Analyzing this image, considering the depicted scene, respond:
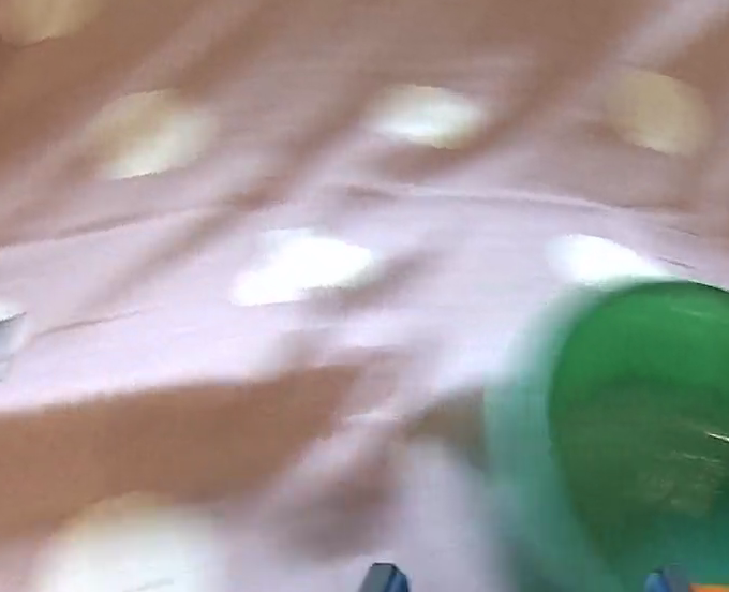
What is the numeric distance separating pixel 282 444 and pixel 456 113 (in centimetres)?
31.4

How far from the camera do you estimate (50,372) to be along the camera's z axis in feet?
0.930

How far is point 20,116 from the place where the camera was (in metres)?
0.434

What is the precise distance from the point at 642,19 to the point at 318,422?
18.29 inches

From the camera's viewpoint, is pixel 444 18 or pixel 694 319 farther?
pixel 444 18

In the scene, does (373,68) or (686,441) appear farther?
(373,68)

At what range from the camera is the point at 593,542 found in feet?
0.777

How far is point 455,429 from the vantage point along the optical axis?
25.5 centimetres

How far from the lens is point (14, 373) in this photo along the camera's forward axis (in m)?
0.288

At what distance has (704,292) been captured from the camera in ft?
0.882

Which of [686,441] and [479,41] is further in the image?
[479,41]

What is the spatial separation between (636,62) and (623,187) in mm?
123

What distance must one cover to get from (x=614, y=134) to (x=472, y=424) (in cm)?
33.8

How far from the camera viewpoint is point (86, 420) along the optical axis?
0.246 meters

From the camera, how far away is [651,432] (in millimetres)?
265

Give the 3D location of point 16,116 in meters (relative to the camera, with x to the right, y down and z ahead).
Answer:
(-0.267, -0.142, 0.434)

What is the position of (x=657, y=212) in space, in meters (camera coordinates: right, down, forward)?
(0.221, -0.070, 0.472)

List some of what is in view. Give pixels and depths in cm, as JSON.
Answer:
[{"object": "green bowl", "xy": [589, 403], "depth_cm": 26.3}]
